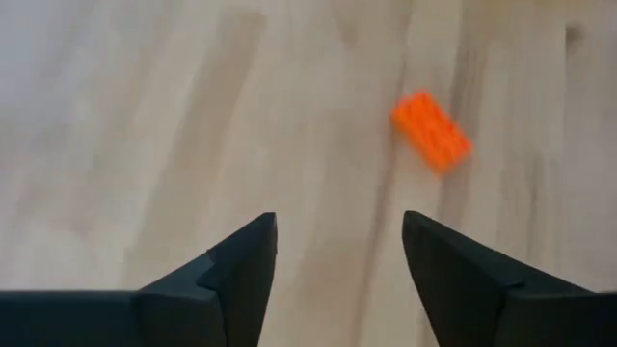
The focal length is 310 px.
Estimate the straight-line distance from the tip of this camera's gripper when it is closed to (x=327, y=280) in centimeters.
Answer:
14.3

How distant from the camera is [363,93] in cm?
27.9

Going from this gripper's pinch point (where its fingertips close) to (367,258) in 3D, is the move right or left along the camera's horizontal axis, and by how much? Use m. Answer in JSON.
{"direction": "right", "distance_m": 0.034}

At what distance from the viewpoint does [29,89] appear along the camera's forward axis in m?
0.295

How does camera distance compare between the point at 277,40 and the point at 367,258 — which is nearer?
the point at 367,258

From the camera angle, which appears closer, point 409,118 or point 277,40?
point 409,118

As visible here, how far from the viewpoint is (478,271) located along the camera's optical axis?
6.5 cm

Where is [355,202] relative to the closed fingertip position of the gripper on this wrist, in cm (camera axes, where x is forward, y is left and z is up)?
(14.4, -2.6, -0.3)

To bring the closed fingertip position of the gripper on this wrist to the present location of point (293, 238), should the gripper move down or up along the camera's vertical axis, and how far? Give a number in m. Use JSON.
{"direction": "down", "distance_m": 0.030}

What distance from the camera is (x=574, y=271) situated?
0.764ft

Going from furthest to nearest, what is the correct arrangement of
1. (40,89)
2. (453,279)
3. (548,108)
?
(40,89), (548,108), (453,279)

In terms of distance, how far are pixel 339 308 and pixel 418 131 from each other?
151 mm

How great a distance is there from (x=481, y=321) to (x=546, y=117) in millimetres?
274

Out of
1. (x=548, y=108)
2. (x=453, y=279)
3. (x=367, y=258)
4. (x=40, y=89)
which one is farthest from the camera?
(x=40, y=89)

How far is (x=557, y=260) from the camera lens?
23.5 cm

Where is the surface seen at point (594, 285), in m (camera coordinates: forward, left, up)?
(0.230, -0.211, -0.081)

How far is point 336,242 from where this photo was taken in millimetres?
246

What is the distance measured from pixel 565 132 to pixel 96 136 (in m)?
0.409

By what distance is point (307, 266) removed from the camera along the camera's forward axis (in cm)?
24.3

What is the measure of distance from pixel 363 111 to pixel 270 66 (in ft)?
0.319

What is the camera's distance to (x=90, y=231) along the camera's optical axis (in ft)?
0.841

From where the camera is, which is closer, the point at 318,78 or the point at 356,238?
the point at 356,238

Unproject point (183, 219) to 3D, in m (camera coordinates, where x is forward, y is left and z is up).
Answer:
(0.256, 0.105, -0.035)

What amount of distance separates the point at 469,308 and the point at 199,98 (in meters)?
0.276

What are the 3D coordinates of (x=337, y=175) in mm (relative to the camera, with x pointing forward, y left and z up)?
(260, -22, 0)

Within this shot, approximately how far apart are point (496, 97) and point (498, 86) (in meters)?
0.012

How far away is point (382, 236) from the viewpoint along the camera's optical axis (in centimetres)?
24.6
